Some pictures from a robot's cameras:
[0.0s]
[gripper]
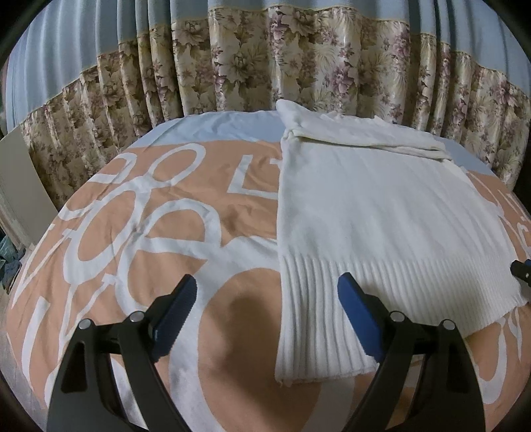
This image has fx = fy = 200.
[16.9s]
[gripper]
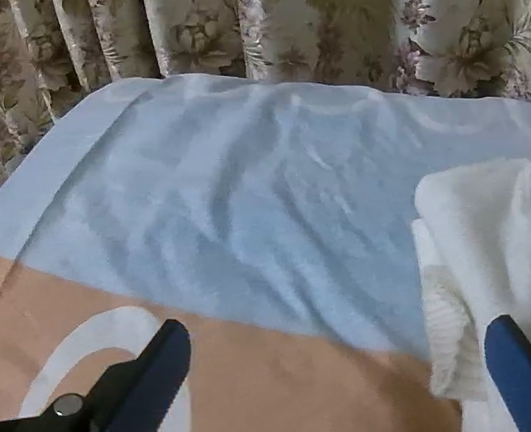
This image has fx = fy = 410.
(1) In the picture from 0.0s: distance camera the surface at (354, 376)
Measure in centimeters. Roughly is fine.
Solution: 9 cm
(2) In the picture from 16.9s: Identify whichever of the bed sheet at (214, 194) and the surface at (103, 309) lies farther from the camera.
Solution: The bed sheet at (214, 194)
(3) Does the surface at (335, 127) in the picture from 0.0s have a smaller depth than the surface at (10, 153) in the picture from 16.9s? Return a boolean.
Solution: True
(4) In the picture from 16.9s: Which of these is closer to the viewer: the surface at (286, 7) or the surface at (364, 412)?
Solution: The surface at (364, 412)
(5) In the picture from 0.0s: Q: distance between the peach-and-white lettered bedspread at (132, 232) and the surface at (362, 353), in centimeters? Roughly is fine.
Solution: 24 cm
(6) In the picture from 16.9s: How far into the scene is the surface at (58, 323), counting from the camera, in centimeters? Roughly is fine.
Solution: 22 cm
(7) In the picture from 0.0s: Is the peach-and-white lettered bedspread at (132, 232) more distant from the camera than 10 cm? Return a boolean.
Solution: True
